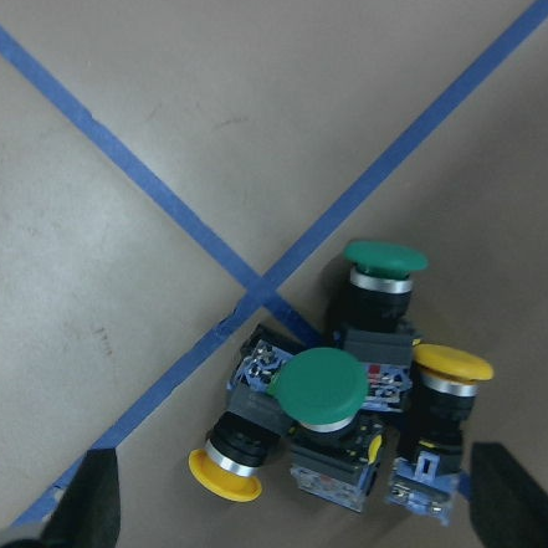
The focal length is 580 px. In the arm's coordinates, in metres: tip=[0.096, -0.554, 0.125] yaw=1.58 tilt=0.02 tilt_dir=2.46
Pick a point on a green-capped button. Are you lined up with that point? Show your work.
Green-capped button: pixel (378, 259)
Going straight down, the gripper lands at: (269, 350)
Offset right in the picture ~ 0.048 m
Offset up in the picture ~ 0.043 m
Picture right, in the arm's axes = (cos(yaw), sin(yaw)) = (cos(1.58), sin(1.58)) = (-0.009, 1.000)
Picture up, in the arm's axes = (-sin(yaw), cos(yaw)) = (-1.000, -0.009)
Move = offset right * picture right + offset up * picture up = 0.048 * (-0.009, 1.000) + 0.043 * (-1.000, -0.009) = (-0.043, 0.048) m
Goal = tip + move = (0.096, -0.554) + (-0.043, 0.048) = (0.053, -0.506) m
Distance to move = sqrt((-0.043)**2 + 0.048**2) = 0.064 m
Lined up (within 0.02 m)? 0.064 >= 0.02, so no
